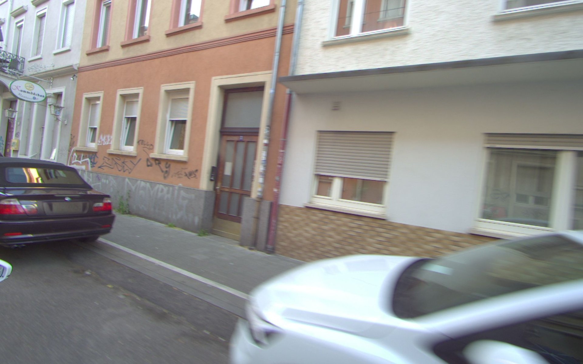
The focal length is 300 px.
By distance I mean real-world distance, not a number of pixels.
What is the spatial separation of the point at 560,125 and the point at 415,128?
1.80 meters

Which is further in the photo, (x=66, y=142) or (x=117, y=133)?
(x=66, y=142)

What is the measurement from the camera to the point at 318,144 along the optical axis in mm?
5800

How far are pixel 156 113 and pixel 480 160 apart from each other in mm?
7912

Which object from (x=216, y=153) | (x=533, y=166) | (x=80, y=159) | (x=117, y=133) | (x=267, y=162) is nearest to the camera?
(x=533, y=166)

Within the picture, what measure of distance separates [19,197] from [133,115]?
19.7ft

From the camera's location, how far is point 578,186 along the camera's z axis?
4.11 meters

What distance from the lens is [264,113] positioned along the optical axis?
253 inches

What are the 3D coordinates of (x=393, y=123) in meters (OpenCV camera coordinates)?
(1.71, -1.08, 5.07)

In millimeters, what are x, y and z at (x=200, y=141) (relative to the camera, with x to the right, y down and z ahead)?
(-2293, -1164, 7444)

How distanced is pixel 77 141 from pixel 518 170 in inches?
506

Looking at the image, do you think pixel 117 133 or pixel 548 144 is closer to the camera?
pixel 548 144

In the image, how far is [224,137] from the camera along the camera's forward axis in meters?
7.35

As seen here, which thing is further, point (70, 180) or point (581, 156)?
point (70, 180)

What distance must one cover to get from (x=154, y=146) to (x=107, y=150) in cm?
228

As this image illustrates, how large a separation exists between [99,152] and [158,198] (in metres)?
3.71

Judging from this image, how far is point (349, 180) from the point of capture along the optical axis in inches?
227

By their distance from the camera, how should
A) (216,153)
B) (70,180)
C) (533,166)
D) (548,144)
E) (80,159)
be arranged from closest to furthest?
(548,144), (533,166), (70,180), (216,153), (80,159)

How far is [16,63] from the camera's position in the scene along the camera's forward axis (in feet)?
45.7

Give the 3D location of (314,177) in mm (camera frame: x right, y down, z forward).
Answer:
(428, -243, 5860)

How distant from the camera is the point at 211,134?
23.8ft

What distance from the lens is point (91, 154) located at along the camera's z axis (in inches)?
399

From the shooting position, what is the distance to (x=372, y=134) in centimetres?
528
